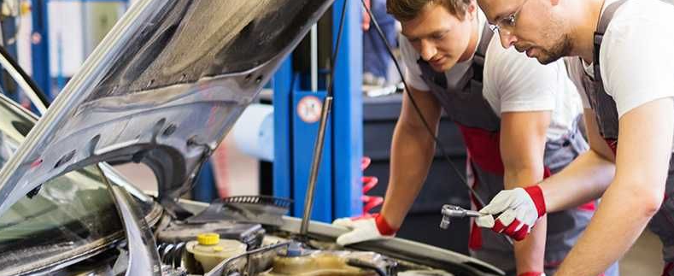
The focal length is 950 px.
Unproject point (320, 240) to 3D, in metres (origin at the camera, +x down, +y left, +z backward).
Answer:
(0.28, 0.04, -2.57)

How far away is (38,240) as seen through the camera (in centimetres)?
191

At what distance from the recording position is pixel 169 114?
81.3 inches

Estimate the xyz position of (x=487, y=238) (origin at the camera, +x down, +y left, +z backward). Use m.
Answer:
(0.29, -0.44, -2.77)

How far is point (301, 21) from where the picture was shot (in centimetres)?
224

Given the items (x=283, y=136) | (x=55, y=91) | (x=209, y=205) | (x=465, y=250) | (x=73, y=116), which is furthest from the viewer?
(x=55, y=91)

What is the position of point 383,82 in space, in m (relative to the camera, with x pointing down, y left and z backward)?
(-0.36, -0.31, -6.27)

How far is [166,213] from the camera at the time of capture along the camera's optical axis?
2494 millimetres

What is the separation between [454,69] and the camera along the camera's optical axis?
2483mm

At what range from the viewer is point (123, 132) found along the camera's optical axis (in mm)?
1929

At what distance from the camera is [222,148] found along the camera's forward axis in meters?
7.23

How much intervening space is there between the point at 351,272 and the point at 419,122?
78cm

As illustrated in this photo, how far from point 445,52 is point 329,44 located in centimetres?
171

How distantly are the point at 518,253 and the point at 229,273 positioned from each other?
73 cm

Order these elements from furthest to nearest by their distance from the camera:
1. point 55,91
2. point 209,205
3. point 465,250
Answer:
point 55,91, point 465,250, point 209,205

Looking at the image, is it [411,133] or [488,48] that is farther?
[411,133]

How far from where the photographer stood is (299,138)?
4061 millimetres

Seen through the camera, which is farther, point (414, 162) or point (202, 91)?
point (414, 162)

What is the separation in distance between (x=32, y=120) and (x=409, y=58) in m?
0.99

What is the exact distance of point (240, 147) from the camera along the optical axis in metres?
5.66

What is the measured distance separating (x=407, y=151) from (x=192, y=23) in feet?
3.97

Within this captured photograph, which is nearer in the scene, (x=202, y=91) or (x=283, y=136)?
(x=202, y=91)

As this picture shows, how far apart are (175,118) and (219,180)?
464 centimetres
